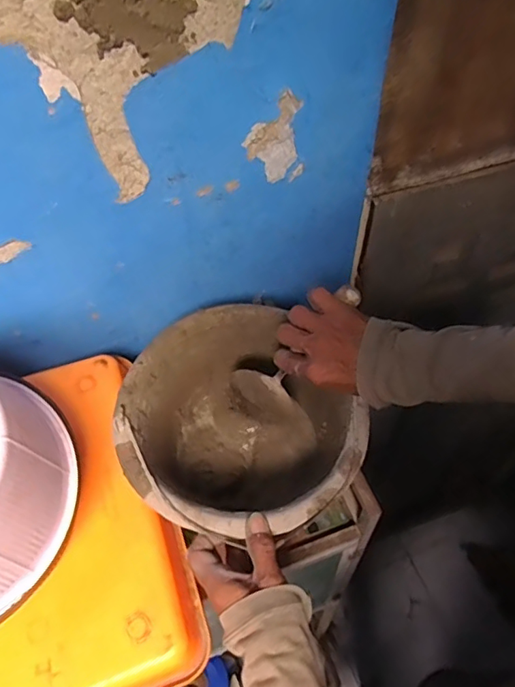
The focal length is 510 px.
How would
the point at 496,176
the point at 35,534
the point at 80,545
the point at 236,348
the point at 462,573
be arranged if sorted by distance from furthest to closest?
the point at 462,573 → the point at 496,176 → the point at 236,348 → the point at 80,545 → the point at 35,534

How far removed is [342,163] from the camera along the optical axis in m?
0.585

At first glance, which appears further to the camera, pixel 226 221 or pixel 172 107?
pixel 226 221

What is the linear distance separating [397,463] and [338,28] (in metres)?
1.949

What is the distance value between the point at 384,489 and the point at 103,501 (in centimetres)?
184.5

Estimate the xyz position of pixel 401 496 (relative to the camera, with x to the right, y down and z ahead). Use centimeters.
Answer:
(60.5, 64.2, 213.5)

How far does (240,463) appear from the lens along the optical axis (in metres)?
0.610

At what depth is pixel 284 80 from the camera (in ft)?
1.567

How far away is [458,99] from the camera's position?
598mm

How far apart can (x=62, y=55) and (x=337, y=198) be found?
33.8 cm

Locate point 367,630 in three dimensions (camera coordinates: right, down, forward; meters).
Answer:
(0.430, 1.120, 1.990)

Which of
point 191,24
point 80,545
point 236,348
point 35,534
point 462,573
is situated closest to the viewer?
point 35,534

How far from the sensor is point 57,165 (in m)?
0.465

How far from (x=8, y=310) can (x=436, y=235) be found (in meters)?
0.614

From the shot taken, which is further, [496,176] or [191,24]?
[496,176]

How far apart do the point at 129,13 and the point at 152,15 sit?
18 millimetres

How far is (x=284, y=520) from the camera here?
461 millimetres

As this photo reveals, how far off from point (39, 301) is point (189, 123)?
10.46 inches

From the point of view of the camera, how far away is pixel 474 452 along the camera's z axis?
2071 mm

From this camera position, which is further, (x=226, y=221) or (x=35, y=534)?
(x=226, y=221)

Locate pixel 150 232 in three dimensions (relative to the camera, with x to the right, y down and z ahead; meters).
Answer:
(-0.117, -0.122, 0.557)

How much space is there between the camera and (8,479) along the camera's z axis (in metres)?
0.332

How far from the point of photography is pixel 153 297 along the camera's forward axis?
63.6 centimetres
